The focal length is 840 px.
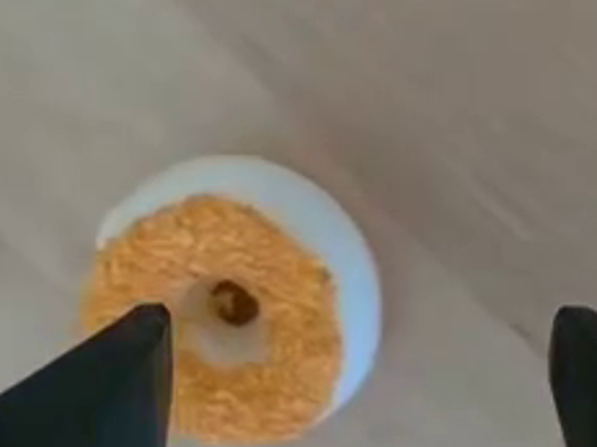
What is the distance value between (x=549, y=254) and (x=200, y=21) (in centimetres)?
7.1

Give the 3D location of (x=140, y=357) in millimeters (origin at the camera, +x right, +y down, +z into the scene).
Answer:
(-16, 13, 84)

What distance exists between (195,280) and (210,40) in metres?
0.042

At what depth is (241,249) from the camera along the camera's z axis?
131mm

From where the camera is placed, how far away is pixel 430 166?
0.458 ft

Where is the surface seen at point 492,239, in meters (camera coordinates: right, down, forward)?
(0.032, 0.002, 0.140)

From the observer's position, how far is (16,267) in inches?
6.48

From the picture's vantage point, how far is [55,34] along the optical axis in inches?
5.92

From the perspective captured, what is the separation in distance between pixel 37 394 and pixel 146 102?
8.3cm

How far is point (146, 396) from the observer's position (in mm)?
84

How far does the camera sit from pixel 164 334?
0.092m

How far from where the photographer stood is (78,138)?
15.4cm

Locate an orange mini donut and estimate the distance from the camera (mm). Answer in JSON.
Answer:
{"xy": [233, 334], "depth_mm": 139}

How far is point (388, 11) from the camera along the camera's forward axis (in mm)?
135

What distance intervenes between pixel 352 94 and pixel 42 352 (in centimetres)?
8.2
